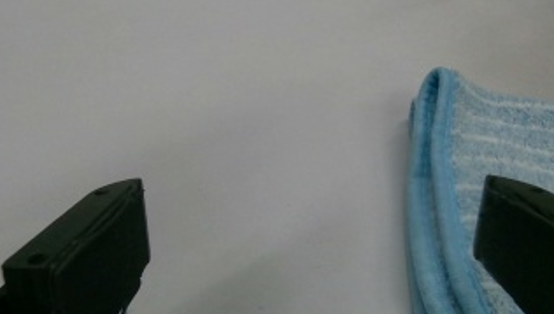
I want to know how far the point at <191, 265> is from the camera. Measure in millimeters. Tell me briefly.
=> The point at <191, 265> appears at a camera distance of 145 millimeters.
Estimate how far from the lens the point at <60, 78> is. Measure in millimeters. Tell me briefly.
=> The camera is separated from the point at <60, 78> by 203 millimeters.
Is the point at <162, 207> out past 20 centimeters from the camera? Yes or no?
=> No.
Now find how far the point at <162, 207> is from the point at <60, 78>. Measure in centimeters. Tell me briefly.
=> As the crow flies, the point at <60, 78> to the point at <162, 207> is 10.2 centimeters.
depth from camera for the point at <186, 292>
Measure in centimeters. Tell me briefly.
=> The point at <186, 292> is at a depth of 13.9 centimeters.
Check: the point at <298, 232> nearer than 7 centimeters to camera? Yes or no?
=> No.
